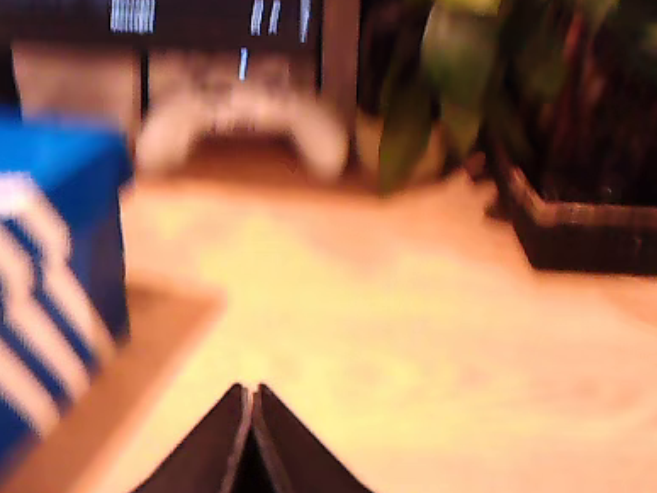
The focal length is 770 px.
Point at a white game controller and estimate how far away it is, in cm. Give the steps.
Location: (190, 116)
Endpoints: (144, 126), (347, 134)
Size in pixels = √((347 - 144)² + (134 - 126)²) = 203 px
True size ≈ 15.2 cm
Distance from the camera = focal length × true size / size in pixels = 770 × 15.2 / 203 = 57.7 cm
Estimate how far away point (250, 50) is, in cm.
44.5
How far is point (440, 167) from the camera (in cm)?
55.2
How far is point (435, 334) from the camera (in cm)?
38.9
